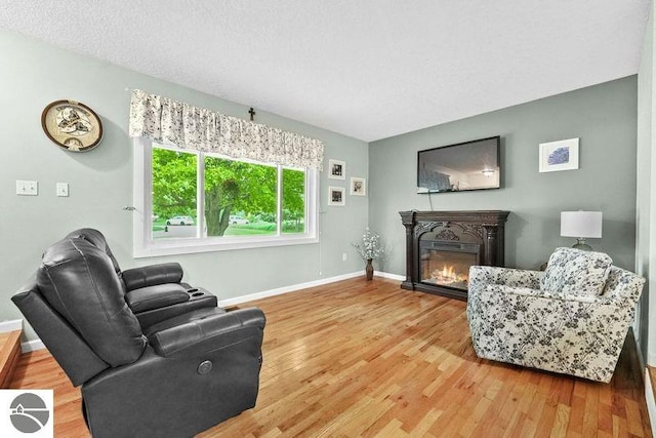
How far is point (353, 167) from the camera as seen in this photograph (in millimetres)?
5004

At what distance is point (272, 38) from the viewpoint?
227 cm

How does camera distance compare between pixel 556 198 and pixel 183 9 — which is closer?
pixel 183 9

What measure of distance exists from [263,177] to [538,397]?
3524 mm

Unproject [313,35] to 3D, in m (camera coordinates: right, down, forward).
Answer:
(-0.12, -1.47, 2.23)

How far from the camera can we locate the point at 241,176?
145 inches

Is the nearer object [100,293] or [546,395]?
[100,293]

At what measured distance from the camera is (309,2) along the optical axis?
74.6 inches

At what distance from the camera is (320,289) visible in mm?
4184

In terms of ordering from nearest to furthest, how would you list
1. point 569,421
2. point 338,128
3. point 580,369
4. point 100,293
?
point 100,293, point 569,421, point 580,369, point 338,128

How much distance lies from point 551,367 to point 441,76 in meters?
2.68

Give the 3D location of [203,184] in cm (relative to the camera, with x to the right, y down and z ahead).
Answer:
(-149, -42, 333)

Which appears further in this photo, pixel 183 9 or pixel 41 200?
pixel 41 200

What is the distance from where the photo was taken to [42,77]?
2.36 meters

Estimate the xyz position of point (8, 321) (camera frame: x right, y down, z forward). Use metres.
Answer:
(-2.60, 0.83, 2.26)

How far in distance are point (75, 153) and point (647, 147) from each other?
15.2ft

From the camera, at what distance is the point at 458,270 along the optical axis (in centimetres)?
393

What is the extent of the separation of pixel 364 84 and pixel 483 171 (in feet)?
6.72

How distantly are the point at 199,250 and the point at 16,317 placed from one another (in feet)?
4.88

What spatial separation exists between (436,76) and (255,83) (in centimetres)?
190

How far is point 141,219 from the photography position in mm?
2834

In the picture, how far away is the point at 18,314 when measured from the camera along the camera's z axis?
90.6 inches

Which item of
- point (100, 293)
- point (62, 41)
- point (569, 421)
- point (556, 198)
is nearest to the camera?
point (100, 293)
